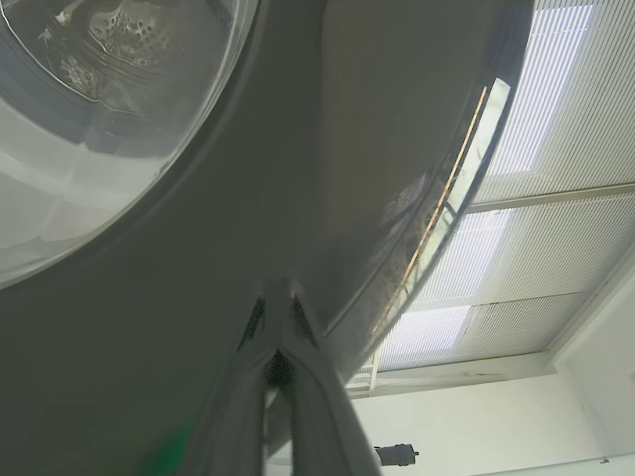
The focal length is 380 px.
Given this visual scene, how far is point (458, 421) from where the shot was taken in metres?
2.621

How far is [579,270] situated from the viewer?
225.9cm

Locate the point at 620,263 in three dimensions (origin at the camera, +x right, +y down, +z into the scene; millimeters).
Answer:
(1665, 141, 2229)

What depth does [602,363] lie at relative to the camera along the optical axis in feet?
8.132

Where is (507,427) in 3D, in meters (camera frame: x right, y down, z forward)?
(1.209, 1.217, 2.571)

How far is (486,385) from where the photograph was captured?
2773 mm

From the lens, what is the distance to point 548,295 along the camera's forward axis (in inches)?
95.22

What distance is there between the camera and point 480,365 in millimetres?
2882

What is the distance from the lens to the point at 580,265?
2.230 metres

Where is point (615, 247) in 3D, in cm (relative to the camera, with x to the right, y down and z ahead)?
(157.6, 4.9, 214.1)

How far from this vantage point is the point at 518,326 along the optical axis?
2.644m

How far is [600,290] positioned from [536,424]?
37.10 inches

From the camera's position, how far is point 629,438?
2.310 meters
